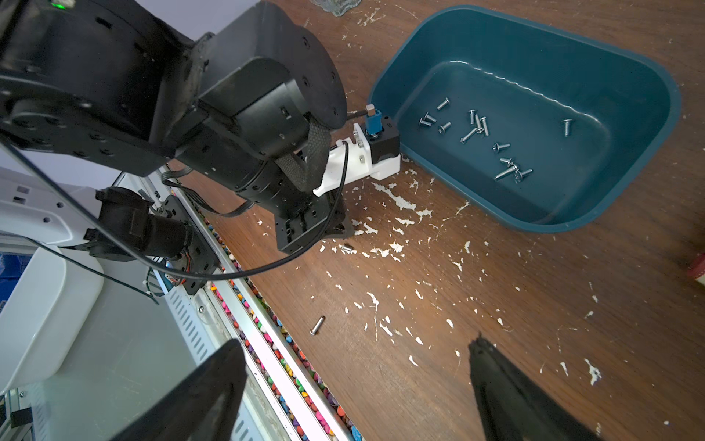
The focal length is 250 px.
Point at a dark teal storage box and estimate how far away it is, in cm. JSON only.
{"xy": [534, 75], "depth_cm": 27.3}
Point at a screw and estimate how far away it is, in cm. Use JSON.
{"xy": [512, 169], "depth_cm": 27.3}
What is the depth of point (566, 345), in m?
0.225
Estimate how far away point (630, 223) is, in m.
0.228
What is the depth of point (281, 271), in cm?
35.7
